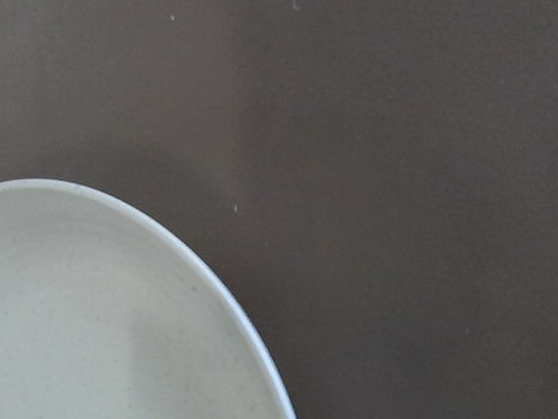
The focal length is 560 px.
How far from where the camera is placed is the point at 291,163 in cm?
19.6

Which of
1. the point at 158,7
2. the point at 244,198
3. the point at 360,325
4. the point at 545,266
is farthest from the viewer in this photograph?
the point at 158,7

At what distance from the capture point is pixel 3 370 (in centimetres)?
22.3

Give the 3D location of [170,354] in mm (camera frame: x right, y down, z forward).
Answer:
(-38, 51, 194)

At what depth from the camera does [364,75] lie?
0.187m

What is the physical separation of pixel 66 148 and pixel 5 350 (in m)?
0.088

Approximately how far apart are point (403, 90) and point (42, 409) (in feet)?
0.594

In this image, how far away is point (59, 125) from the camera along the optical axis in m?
0.243

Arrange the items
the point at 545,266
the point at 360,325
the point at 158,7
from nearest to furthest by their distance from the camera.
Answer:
1. the point at 545,266
2. the point at 360,325
3. the point at 158,7

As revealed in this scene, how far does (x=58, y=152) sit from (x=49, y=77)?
0.035m

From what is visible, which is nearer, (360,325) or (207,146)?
(360,325)

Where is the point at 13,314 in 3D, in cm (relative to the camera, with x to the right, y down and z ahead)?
(-10.6, 4.2, 21.9)

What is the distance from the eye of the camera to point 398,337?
0.177 metres

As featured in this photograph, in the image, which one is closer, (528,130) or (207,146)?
(528,130)

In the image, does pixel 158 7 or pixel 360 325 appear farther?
pixel 158 7

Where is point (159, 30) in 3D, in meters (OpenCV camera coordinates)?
(-0.048, -0.072, 0.222)

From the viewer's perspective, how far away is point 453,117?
0.174 metres

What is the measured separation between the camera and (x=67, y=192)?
0.648ft

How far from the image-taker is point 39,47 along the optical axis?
0.250 metres

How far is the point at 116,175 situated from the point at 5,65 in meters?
0.087

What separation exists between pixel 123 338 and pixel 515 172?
0.469ft

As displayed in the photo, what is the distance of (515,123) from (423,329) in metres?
0.068

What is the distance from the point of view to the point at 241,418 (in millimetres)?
184
